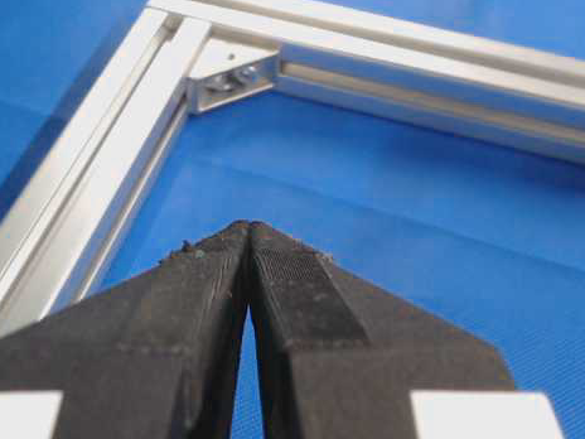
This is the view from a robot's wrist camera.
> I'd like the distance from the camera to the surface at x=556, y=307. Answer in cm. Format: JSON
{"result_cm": 24.8}
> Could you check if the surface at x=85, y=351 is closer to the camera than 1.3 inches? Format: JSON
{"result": false}
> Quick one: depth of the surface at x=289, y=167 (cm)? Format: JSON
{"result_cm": 27.5}
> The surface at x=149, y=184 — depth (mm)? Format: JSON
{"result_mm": 256}
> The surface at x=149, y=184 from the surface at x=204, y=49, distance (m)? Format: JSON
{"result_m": 0.054}
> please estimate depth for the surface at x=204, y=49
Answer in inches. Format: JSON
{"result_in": 10.9}
